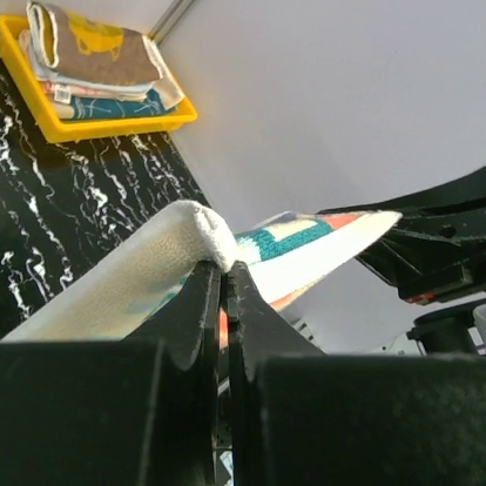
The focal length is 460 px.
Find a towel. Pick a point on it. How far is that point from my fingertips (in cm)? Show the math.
Where the fingertips would meet: pixel (224, 268), depth ≈ 14.9 cm
Towel: pixel (96, 52), depth ≈ 84.3 cm
Ahead = object depth − fingertip depth = 84.3 − 14.9 = 69.4 cm
Right of the fingertips ≈ -24.6 cm
Down from the fingertips ≈ -30.8 cm
Straight-line distance = √(ahead² + right² + down²) = √(69.4² + (-24.6)² + (-30.8)²) = 79.8 cm
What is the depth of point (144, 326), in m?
0.08
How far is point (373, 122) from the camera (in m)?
0.85
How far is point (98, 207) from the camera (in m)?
0.80
